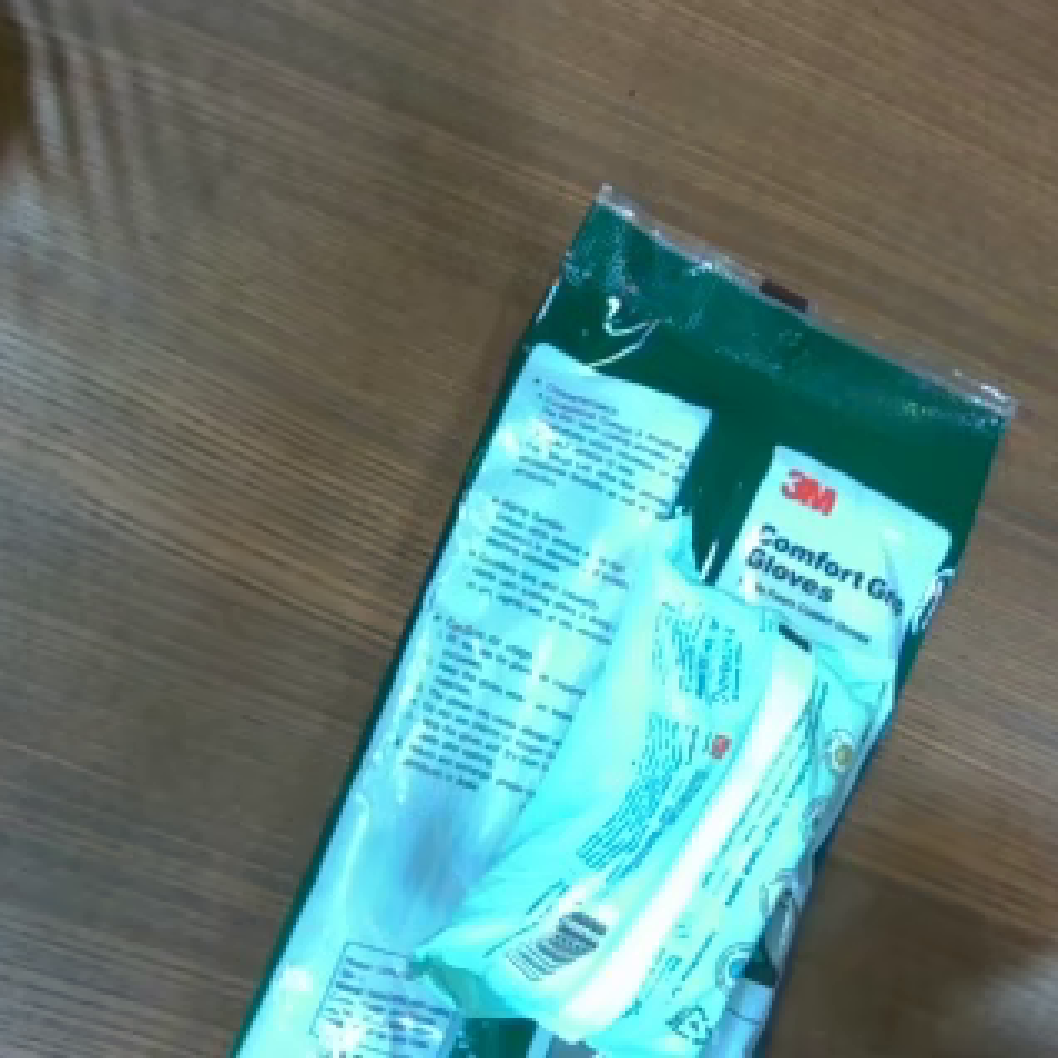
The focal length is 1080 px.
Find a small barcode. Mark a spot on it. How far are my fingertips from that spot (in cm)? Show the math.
Where the fingertips would meet: at (549, 842), depth: about 9.5 cm
Small barcode: at (570, 943), depth: about 23.8 cm
Forward = object depth - fingertip depth = 23.8 - 9.5 = 14.3 cm
Right of the fingertips: about 0.3 cm
Down from the fingertips: about 7.3 cm
Distance = sqrt(forward^2 + right^2 + down^2) = sqrt(14.3^2 + 0.3^2 + 7.3^2) = 16.1 cm
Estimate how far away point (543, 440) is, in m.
0.286
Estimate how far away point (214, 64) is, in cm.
29.6
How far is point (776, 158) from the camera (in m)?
0.326
